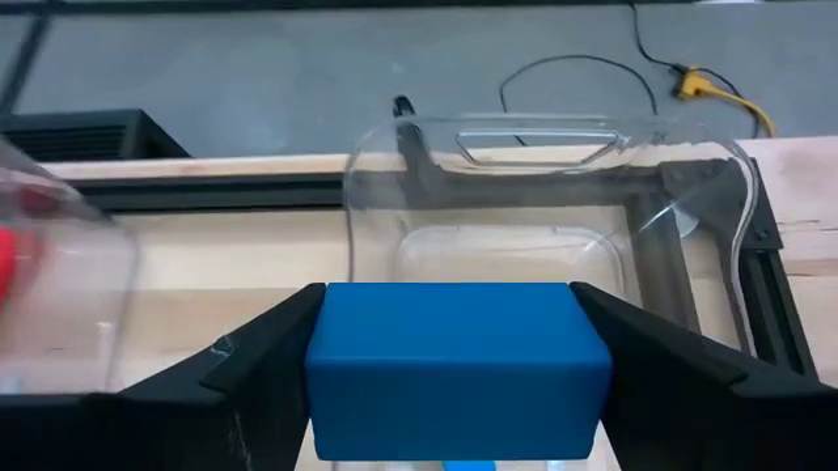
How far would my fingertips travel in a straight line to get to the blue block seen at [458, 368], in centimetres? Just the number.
3.0
